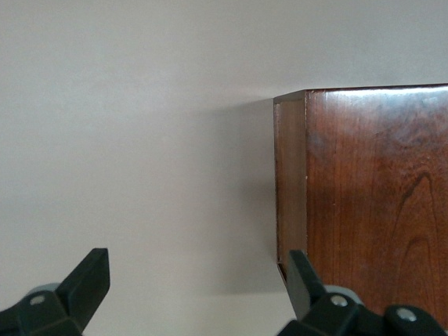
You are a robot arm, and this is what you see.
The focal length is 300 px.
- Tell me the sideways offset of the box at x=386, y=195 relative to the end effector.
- Just about 23.6 centimetres to the right.
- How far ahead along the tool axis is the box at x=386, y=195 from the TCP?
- 23.8 centimetres forward.
